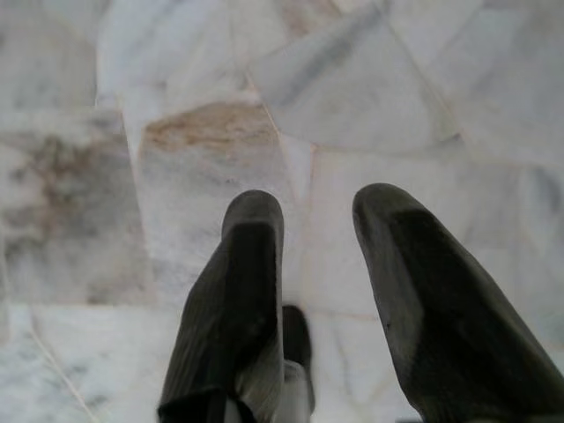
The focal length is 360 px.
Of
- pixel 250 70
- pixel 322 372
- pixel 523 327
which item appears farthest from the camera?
pixel 250 70

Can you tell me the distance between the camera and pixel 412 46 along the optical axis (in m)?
0.724

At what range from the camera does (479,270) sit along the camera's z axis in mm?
63

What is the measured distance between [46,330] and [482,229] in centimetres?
87.2

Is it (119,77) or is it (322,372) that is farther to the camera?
(119,77)

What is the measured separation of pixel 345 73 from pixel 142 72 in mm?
449

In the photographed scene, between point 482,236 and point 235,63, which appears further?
point 235,63

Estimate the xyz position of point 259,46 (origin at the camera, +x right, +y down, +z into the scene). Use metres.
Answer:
(-0.047, -0.346, 0.752)

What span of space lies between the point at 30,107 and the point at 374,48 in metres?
0.789

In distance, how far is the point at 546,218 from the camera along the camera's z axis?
63.9 centimetres

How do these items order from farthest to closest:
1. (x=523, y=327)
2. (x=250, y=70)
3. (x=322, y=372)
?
(x=250, y=70) → (x=322, y=372) → (x=523, y=327)

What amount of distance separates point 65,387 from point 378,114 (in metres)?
0.818

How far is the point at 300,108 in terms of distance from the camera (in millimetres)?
716

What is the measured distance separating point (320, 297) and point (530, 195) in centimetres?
43.4

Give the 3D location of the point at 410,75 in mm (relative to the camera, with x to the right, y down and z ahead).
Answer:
(259, -269, 711)

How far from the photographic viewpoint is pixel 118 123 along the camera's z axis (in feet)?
2.526

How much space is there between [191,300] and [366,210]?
0.047 metres

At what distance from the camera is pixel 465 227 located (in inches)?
25.53

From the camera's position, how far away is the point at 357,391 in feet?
2.057

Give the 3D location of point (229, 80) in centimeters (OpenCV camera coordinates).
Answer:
(-11.0, -27.1, 74.7)

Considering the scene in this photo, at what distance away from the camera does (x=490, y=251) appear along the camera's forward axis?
2.093 feet

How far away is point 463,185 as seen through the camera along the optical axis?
66.4cm
